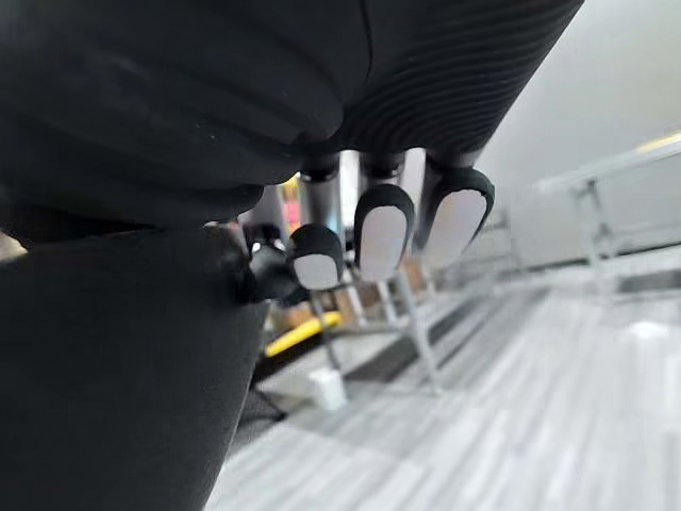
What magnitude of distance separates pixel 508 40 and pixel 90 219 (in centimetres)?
8.7

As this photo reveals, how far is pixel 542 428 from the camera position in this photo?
914 mm

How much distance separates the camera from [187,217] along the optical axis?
0.078m

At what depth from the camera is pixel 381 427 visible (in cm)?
118.4

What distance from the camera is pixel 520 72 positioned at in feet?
0.212

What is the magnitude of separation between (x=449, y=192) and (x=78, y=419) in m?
0.108

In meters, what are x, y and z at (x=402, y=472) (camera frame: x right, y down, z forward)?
(0.198, 0.583, 0.931)

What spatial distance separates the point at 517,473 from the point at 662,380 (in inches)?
21.47

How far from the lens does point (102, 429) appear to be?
77 millimetres

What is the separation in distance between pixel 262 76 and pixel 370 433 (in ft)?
4.226

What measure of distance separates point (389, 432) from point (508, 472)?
1.345 feet

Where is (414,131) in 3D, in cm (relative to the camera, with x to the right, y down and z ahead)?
(2.1, -3.5, 8.3)

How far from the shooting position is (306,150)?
0.095m

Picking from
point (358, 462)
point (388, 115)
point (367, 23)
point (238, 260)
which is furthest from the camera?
point (358, 462)

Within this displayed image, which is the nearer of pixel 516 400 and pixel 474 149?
pixel 474 149

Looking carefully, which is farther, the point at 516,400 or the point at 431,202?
the point at 516,400

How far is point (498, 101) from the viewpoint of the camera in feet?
0.233

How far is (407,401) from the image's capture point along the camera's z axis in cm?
129.9

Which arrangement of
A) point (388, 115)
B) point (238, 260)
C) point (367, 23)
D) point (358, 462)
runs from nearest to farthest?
1. point (367, 23)
2. point (388, 115)
3. point (238, 260)
4. point (358, 462)

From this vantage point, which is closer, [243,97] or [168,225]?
[243,97]

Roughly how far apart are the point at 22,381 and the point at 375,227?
92 mm

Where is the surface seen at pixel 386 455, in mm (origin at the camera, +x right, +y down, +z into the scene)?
(168, 590, 1029)

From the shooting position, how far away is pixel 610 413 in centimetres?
88.0
